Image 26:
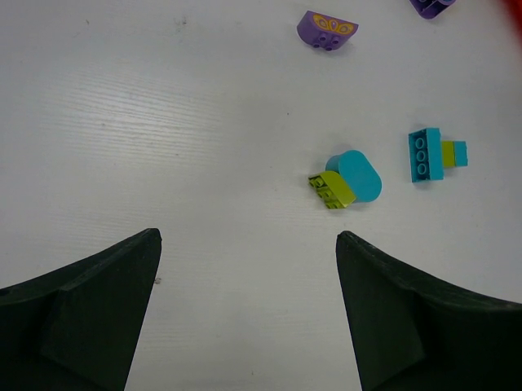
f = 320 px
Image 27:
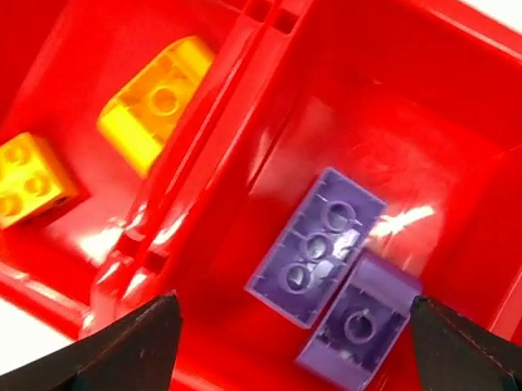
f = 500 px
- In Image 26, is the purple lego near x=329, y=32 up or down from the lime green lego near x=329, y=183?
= up
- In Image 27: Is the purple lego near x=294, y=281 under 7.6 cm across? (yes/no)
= Yes.
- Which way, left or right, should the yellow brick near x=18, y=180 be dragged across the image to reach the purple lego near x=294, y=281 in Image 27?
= right
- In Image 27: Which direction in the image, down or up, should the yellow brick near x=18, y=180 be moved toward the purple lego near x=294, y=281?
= down
